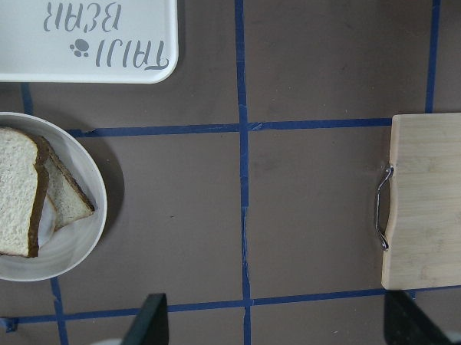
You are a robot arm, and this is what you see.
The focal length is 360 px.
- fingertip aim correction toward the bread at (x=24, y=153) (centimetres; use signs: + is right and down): [-25.1, -5.1]
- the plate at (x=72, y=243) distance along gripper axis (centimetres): 26.7
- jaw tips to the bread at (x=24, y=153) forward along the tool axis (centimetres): 22.7
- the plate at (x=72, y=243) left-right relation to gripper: left
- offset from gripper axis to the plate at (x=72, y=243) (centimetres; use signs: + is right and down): [-22.5, 6.0]
